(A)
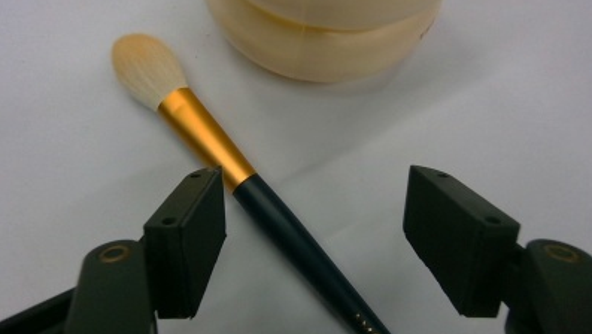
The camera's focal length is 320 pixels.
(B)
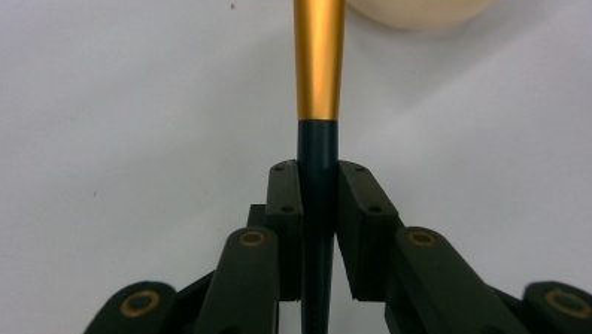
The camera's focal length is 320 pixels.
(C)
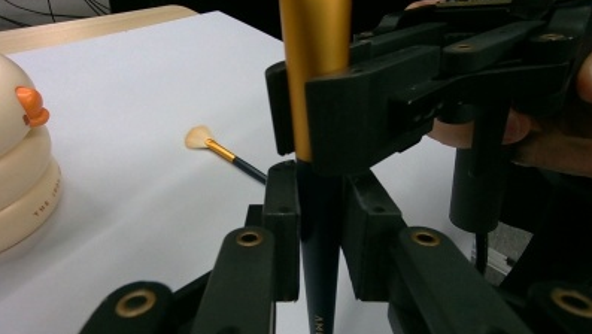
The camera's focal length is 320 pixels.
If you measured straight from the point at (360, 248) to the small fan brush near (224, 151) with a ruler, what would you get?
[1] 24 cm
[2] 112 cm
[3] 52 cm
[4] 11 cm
[1] 24 cm
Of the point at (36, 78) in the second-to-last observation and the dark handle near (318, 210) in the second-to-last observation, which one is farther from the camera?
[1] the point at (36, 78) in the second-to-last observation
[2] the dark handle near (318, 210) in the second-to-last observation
[1] the point at (36, 78) in the second-to-last observation
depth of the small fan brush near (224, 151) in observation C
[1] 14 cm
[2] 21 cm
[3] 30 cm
[3] 30 cm
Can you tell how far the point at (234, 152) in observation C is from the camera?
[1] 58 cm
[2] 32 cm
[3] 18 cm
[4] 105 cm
[2] 32 cm
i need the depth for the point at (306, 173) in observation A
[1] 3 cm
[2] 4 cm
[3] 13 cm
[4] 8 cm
[3] 13 cm
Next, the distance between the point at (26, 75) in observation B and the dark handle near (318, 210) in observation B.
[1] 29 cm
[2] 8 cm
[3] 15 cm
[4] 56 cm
[3] 15 cm
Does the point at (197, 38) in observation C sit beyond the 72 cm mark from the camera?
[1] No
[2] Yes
[1] No
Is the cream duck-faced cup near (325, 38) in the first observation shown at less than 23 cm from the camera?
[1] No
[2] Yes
[2] Yes
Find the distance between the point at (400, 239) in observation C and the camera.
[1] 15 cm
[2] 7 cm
[2] 7 cm
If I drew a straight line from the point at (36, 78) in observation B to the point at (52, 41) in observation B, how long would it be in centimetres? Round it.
2 cm
